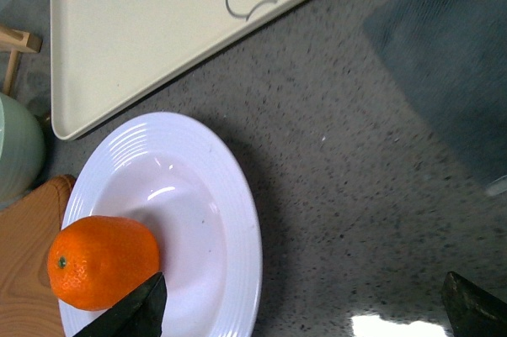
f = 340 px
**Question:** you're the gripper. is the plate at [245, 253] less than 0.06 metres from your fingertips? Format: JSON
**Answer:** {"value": false}

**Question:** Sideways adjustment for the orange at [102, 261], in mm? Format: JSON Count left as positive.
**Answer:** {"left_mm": 119}

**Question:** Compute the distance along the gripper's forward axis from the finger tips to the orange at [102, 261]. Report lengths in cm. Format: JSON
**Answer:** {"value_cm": 9.7}

